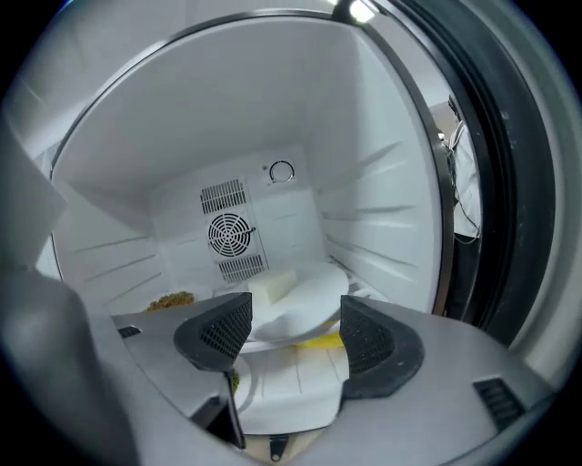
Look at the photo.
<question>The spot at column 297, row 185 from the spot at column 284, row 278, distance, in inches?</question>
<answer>about 6.5 in</answer>
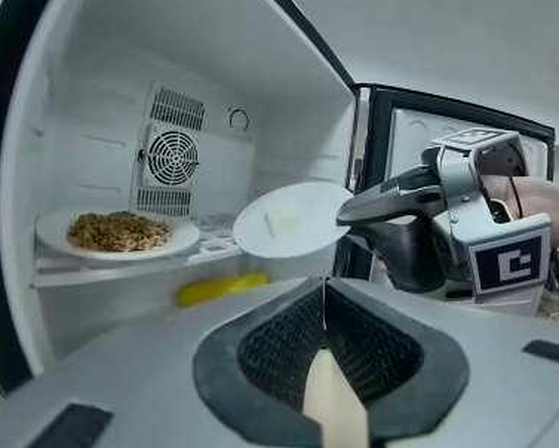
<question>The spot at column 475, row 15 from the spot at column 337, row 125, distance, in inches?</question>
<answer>about 125.2 in</answer>
